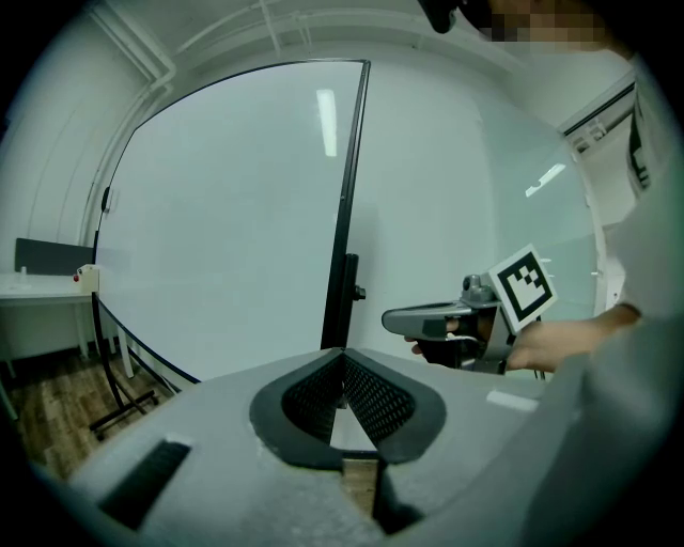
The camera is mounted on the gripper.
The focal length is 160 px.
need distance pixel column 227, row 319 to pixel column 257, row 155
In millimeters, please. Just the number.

312

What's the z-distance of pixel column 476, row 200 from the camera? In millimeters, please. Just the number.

620

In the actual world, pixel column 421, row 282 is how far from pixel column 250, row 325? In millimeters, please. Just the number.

638

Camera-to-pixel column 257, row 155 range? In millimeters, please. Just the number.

248

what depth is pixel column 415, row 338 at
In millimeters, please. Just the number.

165

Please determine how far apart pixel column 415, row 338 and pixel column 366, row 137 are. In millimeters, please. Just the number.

900

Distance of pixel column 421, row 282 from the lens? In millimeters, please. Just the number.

647

